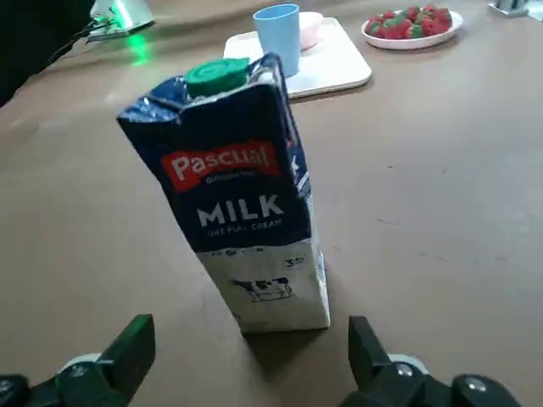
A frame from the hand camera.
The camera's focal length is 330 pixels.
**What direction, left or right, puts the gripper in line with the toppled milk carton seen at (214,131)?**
Left

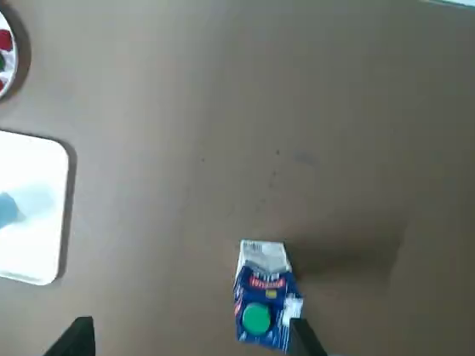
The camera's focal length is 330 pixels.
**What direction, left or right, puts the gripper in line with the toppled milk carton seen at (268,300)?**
Right

